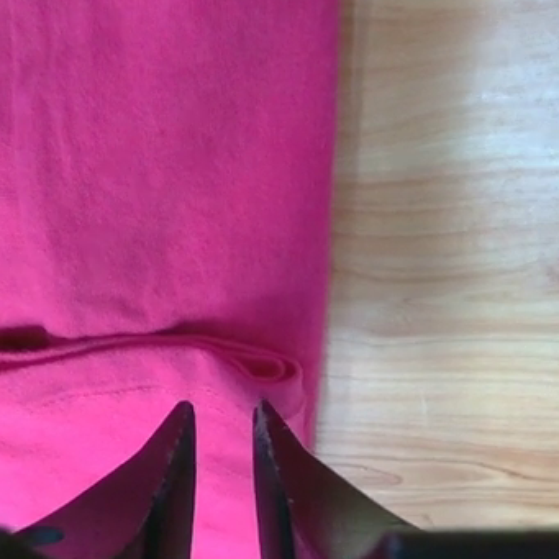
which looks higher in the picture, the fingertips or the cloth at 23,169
the cloth at 23,169

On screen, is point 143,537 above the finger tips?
no

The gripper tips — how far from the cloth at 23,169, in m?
0.072m

